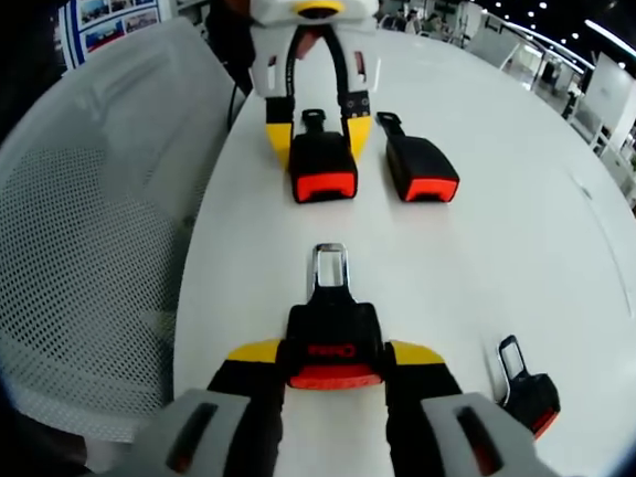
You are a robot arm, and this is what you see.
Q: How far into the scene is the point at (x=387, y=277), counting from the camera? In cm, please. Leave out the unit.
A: 14.8
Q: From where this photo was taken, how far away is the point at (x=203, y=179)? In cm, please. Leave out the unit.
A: 23.5
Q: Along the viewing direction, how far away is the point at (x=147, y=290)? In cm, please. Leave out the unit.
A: 14.3
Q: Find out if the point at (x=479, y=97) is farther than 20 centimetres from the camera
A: yep
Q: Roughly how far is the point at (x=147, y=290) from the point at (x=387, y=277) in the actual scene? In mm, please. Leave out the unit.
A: 179
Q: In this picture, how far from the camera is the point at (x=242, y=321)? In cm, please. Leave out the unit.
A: 13.5
